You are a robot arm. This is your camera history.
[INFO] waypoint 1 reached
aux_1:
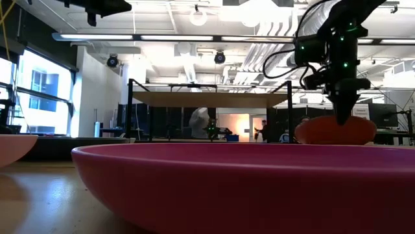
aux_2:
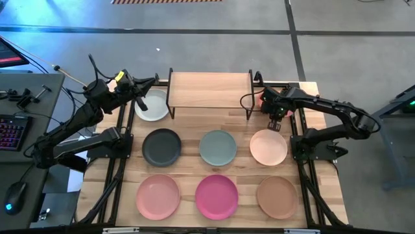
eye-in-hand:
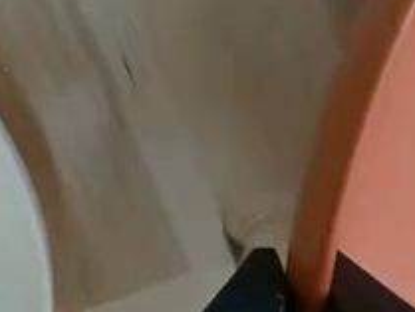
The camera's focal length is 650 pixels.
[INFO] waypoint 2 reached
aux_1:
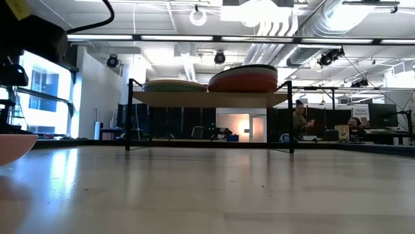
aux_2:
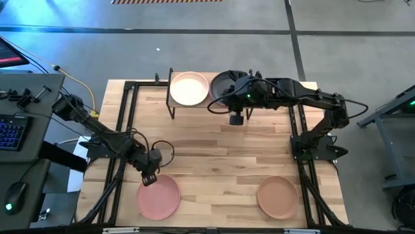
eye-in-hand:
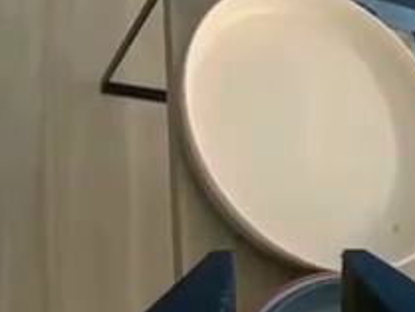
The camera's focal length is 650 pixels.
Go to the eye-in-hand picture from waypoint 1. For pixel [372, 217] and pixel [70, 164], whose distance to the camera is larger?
pixel [70, 164]
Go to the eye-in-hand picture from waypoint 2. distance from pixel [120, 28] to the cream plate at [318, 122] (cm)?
22.5 centimeters
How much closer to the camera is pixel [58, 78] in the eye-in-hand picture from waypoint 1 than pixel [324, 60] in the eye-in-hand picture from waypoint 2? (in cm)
25.9 centimeters
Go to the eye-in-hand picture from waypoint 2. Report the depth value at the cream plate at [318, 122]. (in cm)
40.3 centimeters
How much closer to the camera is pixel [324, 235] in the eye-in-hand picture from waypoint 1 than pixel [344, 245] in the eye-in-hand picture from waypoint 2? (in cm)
28.0 centimeters
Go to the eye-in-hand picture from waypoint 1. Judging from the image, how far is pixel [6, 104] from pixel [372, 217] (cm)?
9.8 centimeters
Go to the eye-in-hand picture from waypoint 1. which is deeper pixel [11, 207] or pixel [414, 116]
pixel [11, 207]
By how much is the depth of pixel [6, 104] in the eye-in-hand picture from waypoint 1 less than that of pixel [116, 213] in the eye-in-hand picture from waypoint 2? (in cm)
31.9 centimeters
